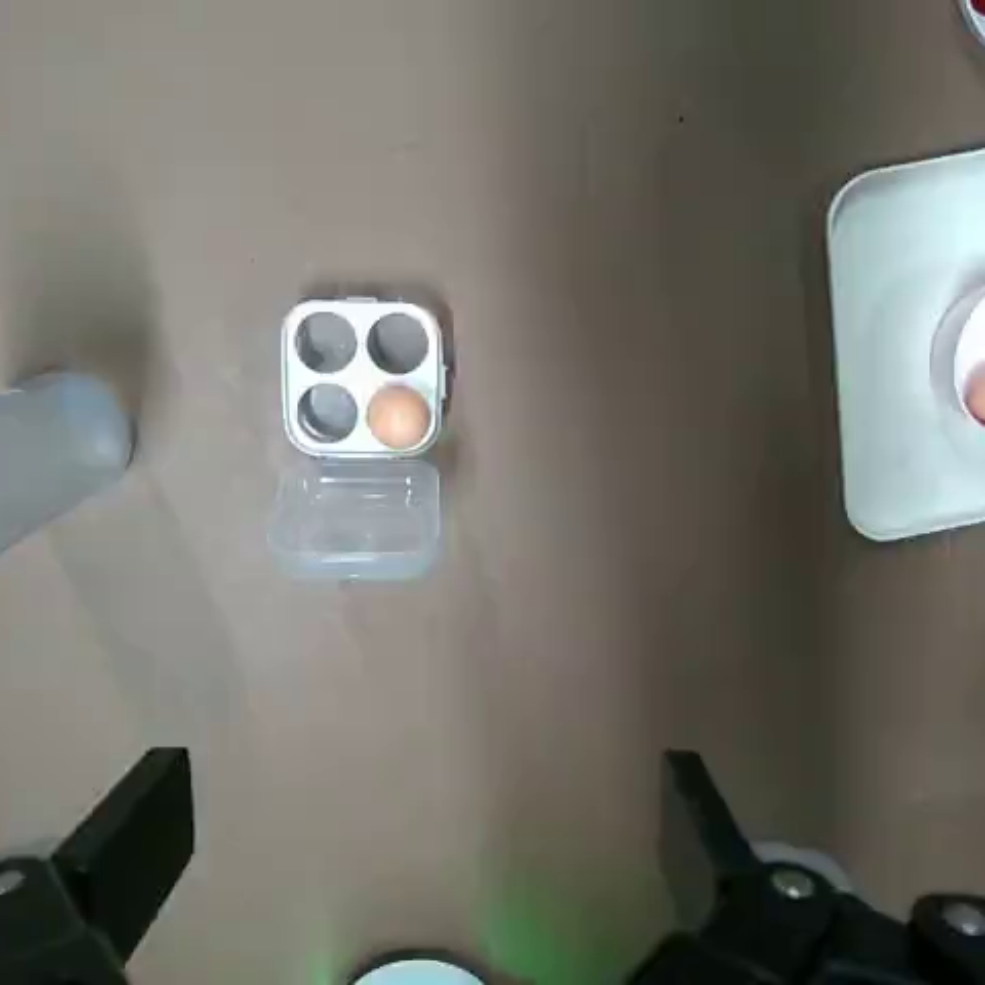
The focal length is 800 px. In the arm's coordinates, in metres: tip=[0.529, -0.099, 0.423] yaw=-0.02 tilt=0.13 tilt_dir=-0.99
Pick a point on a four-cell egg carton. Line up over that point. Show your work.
Four-cell egg carton: pixel (358, 511)
Spot straight below the gripper: (426, 443)
Offset right in the image ≈ -0.045 m
Offset up in the image ≈ -0.039 m
Image right, in the arm's axes = (cos(yaw), sin(yaw)) = (cos(-0.02), sin(-0.02)) = (1.000, -0.020)
Image up, in the arm's axes = (-sin(yaw), cos(yaw)) = (0.020, 1.000)
Move = offset right * image right + offset up * image up = -0.045 * (1.000, -0.020) + (-0.039) * (0.020, 1.000) = (-0.046, -0.038) m
Target = tip + move = (0.529, -0.099) + (-0.046, -0.038) = (0.483, -0.137) m
Distance to move = sqrt((-0.046)^2 + (-0.038)^2) = 0.060 m
Lined up before the move (within 0.02 m)? 0.060 >= 0.02, so no
